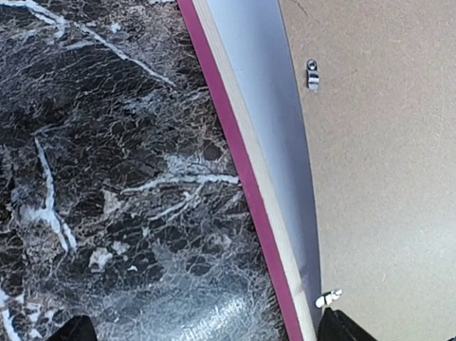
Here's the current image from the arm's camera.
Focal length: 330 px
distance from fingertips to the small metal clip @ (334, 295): 17.6cm.
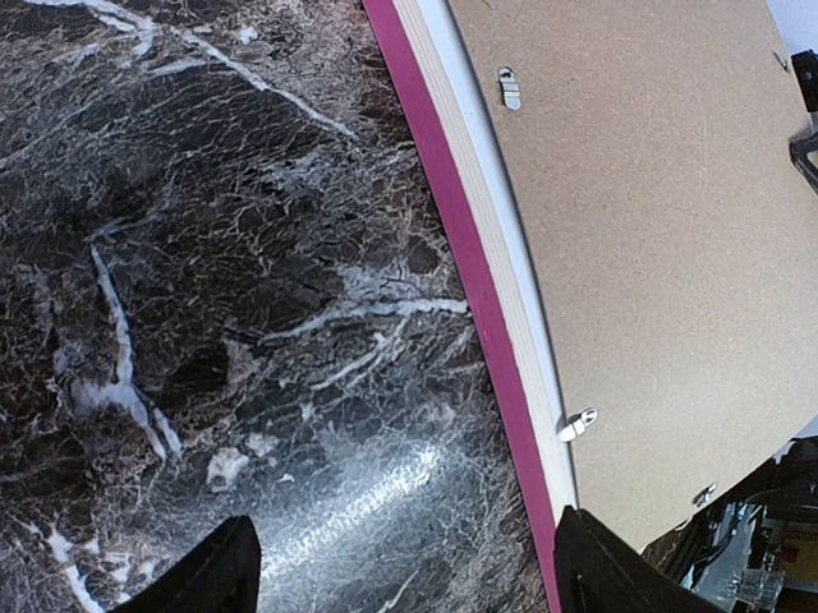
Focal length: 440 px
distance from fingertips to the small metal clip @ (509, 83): 18.9cm.
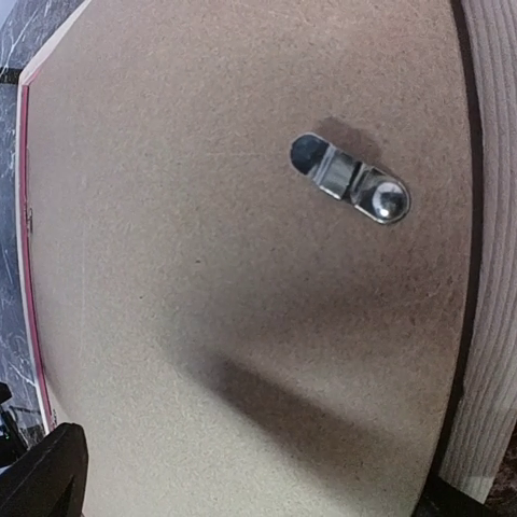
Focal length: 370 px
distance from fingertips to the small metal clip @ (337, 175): 7.7cm.
